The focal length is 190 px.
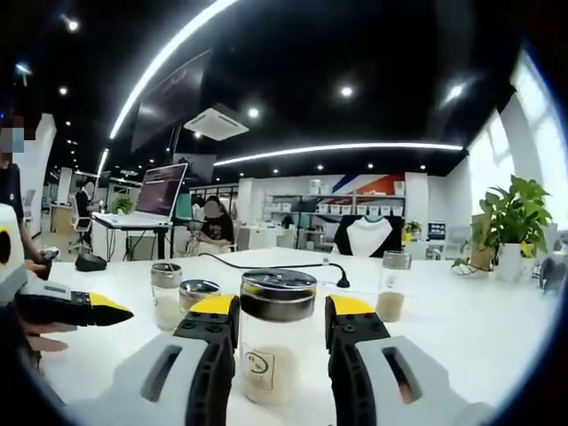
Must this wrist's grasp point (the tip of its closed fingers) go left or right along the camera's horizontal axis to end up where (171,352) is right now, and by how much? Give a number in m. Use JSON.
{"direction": "left", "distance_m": 0.049}

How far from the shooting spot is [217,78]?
210.8 cm

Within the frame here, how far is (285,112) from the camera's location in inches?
121.60

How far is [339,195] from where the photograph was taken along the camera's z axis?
5256 millimetres

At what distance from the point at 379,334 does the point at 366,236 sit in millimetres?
1168

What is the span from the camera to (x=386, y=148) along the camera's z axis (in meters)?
4.023

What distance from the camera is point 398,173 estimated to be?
179.12 inches

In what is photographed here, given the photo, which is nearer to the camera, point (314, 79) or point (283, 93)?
point (314, 79)

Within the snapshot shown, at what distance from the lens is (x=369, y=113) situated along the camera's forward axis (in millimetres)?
2779

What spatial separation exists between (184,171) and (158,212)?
19.9 cm

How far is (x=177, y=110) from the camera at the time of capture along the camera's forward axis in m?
0.578

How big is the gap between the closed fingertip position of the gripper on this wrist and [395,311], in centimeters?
25.1

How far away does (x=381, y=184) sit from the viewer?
15.690 ft

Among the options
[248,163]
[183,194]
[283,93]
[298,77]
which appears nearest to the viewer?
[183,194]

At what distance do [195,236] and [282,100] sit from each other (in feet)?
8.201

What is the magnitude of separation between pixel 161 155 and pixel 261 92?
3506mm

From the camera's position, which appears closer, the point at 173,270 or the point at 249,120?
the point at 173,270

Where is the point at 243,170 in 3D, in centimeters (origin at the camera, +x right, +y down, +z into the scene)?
(-127.5, -140.2, 601.4)

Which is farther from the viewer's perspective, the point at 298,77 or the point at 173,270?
the point at 298,77

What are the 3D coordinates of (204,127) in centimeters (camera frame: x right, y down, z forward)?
(-144.9, -160.5, 302.9)

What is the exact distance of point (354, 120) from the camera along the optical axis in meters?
3.106

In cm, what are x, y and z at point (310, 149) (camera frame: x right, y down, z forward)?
(63.4, -143.9, 403.9)

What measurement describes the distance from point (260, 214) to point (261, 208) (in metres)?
0.200

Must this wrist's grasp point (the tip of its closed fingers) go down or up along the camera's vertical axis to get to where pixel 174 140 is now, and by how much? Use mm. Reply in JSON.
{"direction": "up", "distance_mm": 411}

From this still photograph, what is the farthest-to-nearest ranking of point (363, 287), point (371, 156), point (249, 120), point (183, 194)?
point (371, 156), point (249, 120), point (183, 194), point (363, 287)

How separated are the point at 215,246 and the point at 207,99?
2434 millimetres

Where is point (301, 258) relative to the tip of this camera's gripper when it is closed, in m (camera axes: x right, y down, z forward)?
(0.079, 0.160, 0.737)
